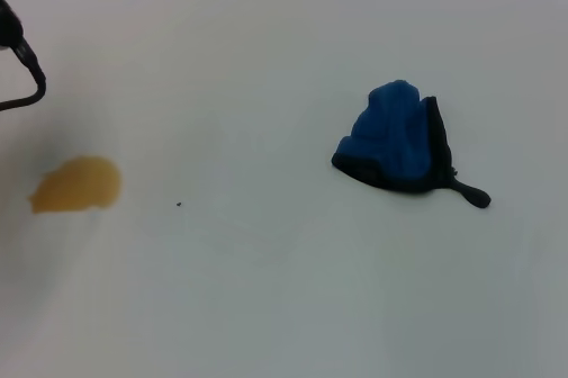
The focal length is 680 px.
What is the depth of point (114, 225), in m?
0.586
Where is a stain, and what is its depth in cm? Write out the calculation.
Location: (87, 182)
Endpoints: (39, 186), (121, 181)
Span in the image = √((121 − 39)² + (186 − 181)²) = 82 px
True span ≈ 7.2 cm
Distance from the camera = focal length × true span ÷ span in the image = 680 × 7.2 ÷ 82 = 59.7 cm
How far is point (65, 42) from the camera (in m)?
0.716
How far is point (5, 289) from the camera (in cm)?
55.5
